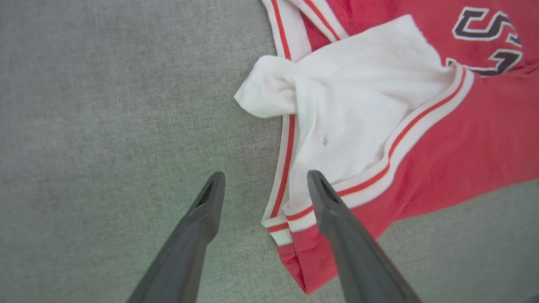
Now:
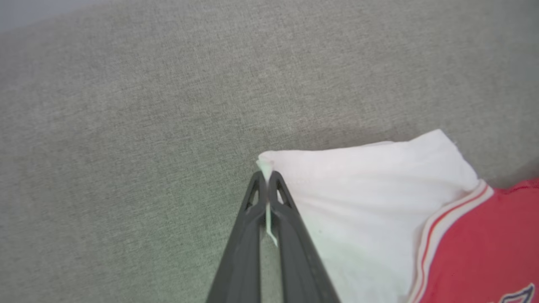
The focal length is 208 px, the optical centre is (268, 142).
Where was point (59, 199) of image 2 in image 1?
out of view
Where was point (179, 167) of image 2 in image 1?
out of view
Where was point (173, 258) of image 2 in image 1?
[189, 33]
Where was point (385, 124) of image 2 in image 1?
out of view
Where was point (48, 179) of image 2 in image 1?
out of view
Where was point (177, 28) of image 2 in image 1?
out of view
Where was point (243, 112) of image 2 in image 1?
out of view
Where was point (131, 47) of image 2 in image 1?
out of view
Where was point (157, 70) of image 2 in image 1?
out of view
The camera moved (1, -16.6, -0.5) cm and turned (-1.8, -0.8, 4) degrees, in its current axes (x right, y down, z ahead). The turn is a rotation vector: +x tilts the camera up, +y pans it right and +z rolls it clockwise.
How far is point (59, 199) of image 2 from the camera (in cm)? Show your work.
Same point in image 1: out of view, so can't triangulate
Depth by eye ≈ 15.5 cm
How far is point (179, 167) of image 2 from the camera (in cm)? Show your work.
Same point in image 1: out of view, so can't triangulate
Depth by eye ≈ 16.0 cm
